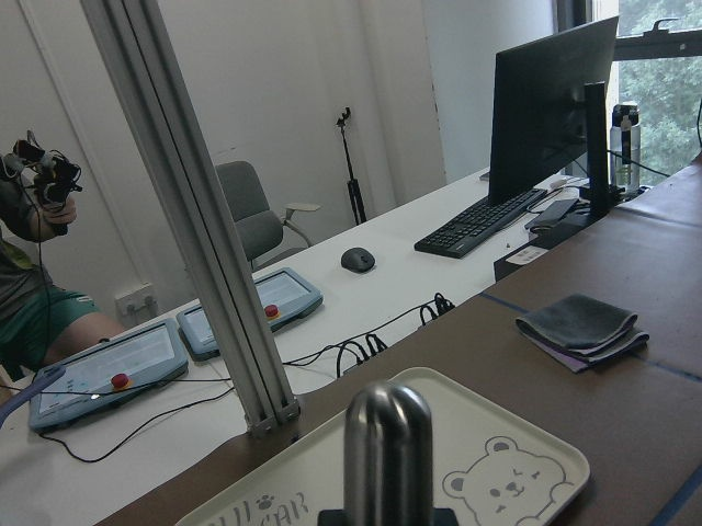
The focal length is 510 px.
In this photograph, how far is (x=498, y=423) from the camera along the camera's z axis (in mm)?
591

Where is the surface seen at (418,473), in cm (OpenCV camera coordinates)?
(1.5, 4.8, 11.7)

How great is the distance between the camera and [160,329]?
1159 millimetres

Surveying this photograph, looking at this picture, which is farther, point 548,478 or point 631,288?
point 631,288

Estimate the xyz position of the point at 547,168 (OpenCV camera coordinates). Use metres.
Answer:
(0.450, -0.224, 1.169)

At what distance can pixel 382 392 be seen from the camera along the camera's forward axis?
123 millimetres

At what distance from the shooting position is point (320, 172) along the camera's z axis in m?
2.875

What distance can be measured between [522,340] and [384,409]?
0.650 meters

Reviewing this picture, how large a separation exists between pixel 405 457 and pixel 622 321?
2.161ft

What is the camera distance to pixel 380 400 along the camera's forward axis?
0.121m

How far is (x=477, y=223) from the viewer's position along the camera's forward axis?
1.340 m

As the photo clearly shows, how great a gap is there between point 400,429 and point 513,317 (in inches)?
27.67

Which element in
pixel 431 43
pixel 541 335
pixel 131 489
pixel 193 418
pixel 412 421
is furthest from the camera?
pixel 431 43

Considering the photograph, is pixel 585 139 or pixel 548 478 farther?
pixel 585 139

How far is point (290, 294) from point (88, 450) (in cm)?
49.9

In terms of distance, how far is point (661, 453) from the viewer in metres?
0.512

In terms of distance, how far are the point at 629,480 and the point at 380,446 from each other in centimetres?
48.8

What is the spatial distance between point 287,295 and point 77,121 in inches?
66.05

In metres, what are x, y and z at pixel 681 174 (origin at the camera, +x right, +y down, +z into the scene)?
(0.732, -0.203, 1.128)

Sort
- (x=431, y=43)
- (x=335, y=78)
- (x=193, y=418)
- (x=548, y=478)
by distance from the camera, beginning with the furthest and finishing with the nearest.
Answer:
(x=335, y=78), (x=431, y=43), (x=193, y=418), (x=548, y=478)

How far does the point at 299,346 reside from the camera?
101.5 cm

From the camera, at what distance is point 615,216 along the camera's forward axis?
1014 millimetres

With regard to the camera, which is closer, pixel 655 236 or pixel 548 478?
pixel 548 478
